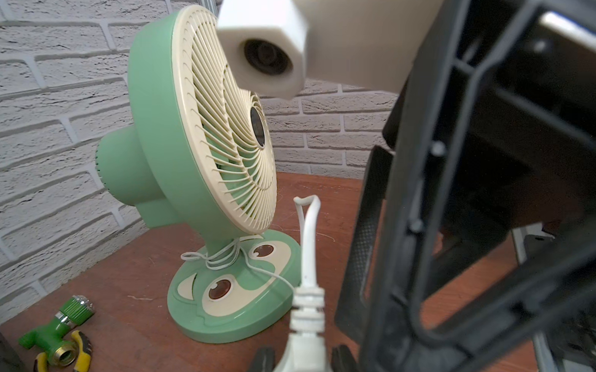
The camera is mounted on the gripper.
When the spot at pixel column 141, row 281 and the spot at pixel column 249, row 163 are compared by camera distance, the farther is the spot at pixel column 141, row 281.
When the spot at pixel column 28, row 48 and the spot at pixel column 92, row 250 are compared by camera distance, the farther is the spot at pixel column 92, row 250.
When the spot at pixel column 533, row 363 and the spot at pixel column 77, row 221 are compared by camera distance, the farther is the spot at pixel column 77, row 221.
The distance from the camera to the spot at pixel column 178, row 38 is 20.7 centimeters.
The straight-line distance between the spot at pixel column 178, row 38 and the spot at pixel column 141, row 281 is 38.9 centimeters.
